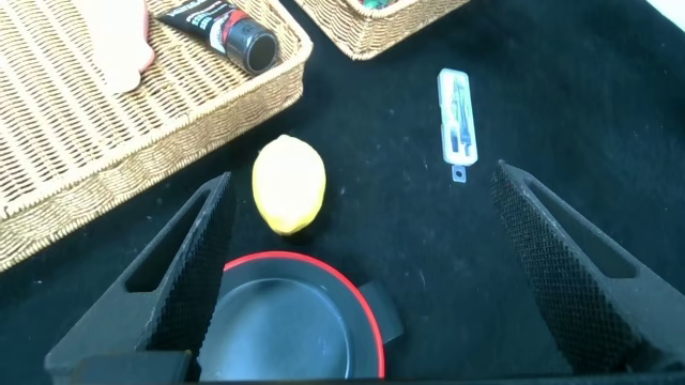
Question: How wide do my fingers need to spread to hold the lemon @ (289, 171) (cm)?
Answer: 6.6 cm

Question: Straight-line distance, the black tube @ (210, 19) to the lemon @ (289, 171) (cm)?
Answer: 18.8 cm

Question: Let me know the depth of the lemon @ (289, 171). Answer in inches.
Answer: 11.3 in

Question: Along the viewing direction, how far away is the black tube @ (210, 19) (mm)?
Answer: 345 mm

